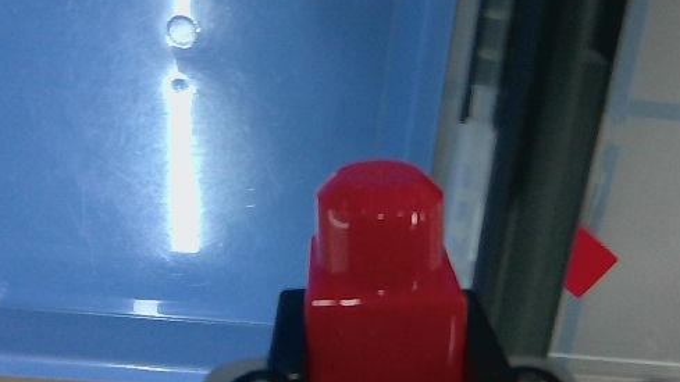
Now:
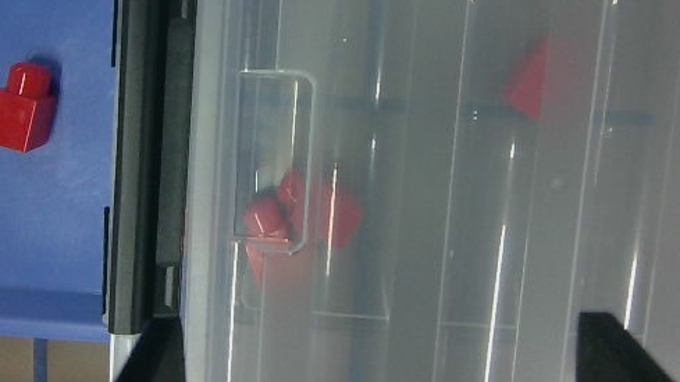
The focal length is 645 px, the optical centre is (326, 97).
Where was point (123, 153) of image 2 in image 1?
[495, 271]
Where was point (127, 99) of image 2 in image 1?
[515, 189]
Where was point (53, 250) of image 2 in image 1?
[189, 274]
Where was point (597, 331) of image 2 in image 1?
on the gripper
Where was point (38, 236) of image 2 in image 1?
[170, 257]
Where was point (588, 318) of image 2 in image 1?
on the gripper
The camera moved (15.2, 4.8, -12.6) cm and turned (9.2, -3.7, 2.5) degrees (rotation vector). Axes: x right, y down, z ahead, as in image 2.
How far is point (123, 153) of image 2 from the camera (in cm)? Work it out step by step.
Same point in image 1: (495, 271)
Lens distortion: small
With the camera's turn undone = (495, 271) rotated by (-9.2, 3.7, -2.5) degrees = (562, 384)
Shift in x = 562 − 123 = 439 px
Pixels from centre = 562 − 326 = 236 px
Depth = (focal length × move right − pixels from centre × move ahead) / shift = (645 × 15.2 − 236 × (-12.6)) / 439 = (9804 − (-2973.6)) / 439 = 12777.6 / 439 = 29.1 cm
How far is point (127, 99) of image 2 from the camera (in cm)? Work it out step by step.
Same point in image 1: (515, 189)
Lens distortion: small
With the camera's turn undone = (515, 189) rotated by (-9.2, 3.7, -2.5) degrees = (576, 291)
Shift in x = 576 − 127 = 449 px
Pixels from centre = 576 − 326 = 250 px
Depth = (focal length × move right − pixels from centre × move ahead) / shift = (645 × 15.2 − 250 × (-12.6)) / 449 = (9804 − (-3150)) / 449 = 12954 / 449 = 28.9 cm
